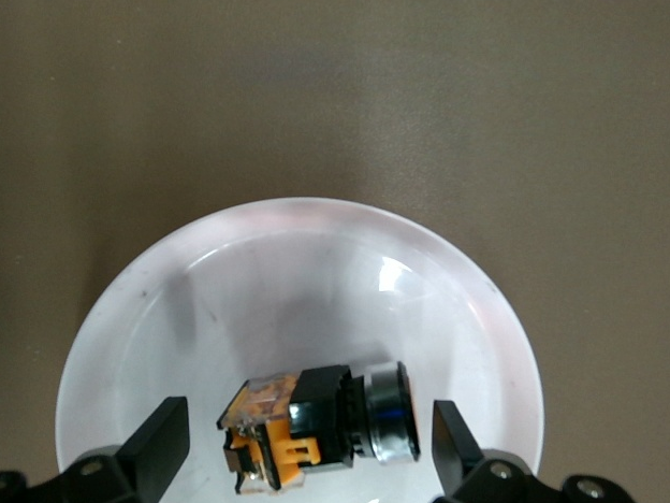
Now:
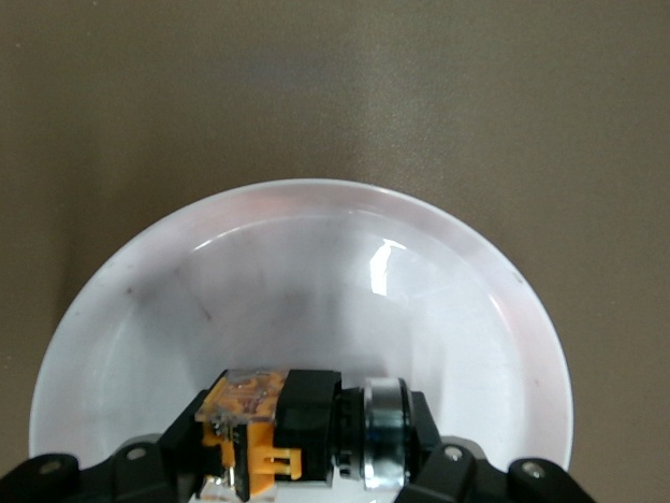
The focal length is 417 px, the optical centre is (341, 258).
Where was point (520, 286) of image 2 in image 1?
[494, 295]
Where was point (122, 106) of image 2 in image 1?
[140, 130]
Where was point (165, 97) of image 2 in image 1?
[178, 122]
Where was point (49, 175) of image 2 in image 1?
[76, 191]
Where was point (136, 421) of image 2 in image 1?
[149, 411]
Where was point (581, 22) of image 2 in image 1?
[555, 54]
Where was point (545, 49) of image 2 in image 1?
[522, 79]
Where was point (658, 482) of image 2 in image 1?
[630, 479]
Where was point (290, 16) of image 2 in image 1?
[289, 51]
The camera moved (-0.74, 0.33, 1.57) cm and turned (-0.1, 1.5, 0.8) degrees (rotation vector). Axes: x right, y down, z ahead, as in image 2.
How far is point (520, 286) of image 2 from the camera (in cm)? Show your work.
Match in image 1: (494, 295)
Lens distortion: small
With the camera's turn undone = (494, 295) rotated by (0.1, -1.5, -0.8) degrees = (482, 292)
Shift in x = 482 - 520 = -38 px
Pixels from centre = 482 - 341 = 141 px
Depth = (focal length * move right - pixels from centre * move ahead) / shift = (417 * (-0.74) - 141 * 1.57) / (-38) = (-308.58 - 221.37) / (-38) = -529.95 / (-38) = 13.9 cm
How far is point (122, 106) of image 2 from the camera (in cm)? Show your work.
Match in image 1: (140, 130)
Lens distortion: small
With the camera's turn undone = (140, 130) rotated by (0.1, -1.5, -0.8) degrees = (124, 130)
Shift in y = 130 - 106 = 24 px
Pixels from centre = 130 - 258 = -128 px
Depth = (focal length * move down - pixels from centre * move ahead) / shift = (417 * 0.33 - (-128) * 1.57) / 24 = (137.61 - (-200.96)) / 24 = 338.57 / 24 = 14.1 cm
